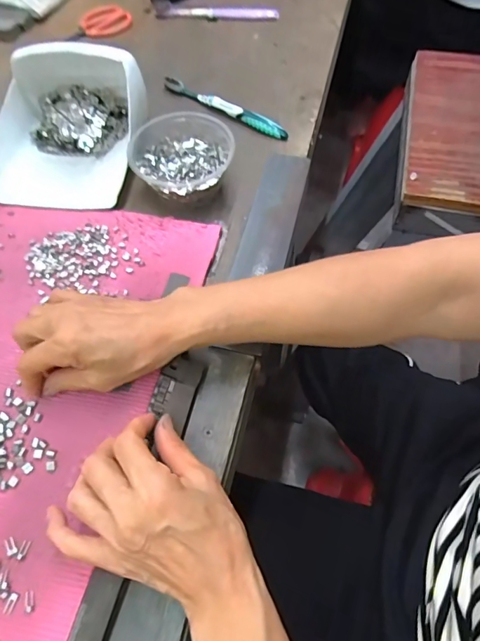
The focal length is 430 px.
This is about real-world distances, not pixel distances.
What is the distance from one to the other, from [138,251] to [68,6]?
1.689 ft

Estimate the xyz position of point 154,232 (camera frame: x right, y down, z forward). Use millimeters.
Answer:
(-86, -88, 437)

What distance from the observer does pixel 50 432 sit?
344 millimetres

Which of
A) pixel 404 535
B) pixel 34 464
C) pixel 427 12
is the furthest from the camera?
pixel 427 12

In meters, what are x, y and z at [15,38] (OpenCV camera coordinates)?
(-0.327, -0.411, 0.632)

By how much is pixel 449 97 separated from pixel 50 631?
724 mm

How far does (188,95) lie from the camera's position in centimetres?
55.4

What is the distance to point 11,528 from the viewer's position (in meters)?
0.310

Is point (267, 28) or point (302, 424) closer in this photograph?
point (267, 28)

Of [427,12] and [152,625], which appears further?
[427,12]

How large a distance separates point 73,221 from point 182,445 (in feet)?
0.881

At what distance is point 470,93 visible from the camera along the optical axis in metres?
0.599

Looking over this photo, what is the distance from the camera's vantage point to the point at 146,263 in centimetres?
41.9

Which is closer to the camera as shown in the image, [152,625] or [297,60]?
[152,625]

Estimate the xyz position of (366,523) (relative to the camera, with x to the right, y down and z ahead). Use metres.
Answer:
(0.134, 0.214, 0.457)

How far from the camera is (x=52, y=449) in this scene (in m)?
0.337

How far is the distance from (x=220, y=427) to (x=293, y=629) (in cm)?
20.1

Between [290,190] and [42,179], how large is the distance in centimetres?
27.6

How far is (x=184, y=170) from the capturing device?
0.461m

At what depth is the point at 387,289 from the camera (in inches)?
12.30

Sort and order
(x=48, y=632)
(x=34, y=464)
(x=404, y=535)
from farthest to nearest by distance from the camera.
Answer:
(x=404, y=535)
(x=34, y=464)
(x=48, y=632)

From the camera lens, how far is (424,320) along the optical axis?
1.054 ft

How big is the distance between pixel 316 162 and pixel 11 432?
4.319ft
